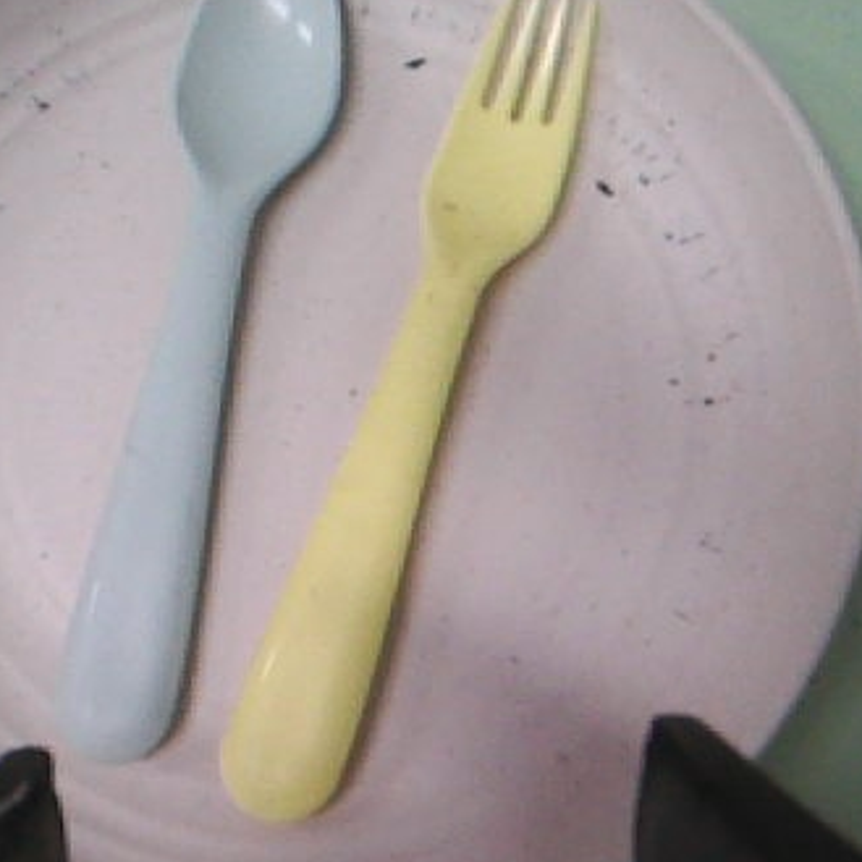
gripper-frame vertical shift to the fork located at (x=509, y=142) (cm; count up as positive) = 4.4
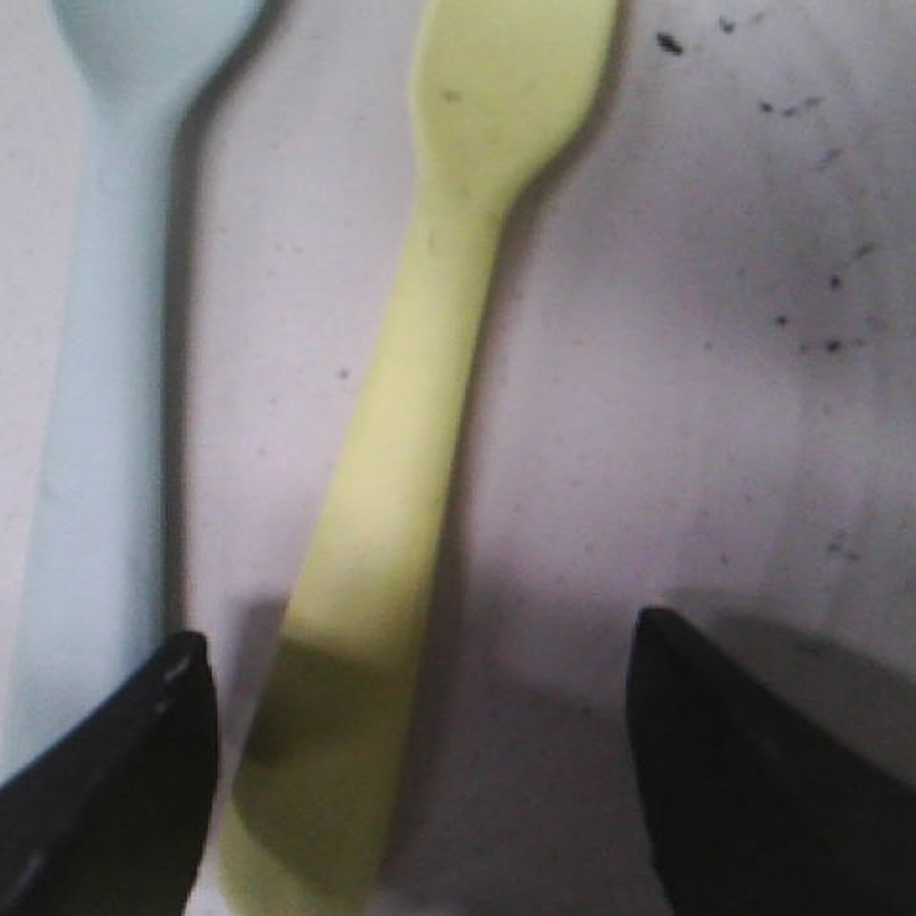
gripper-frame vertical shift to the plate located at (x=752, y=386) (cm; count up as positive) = 3.4
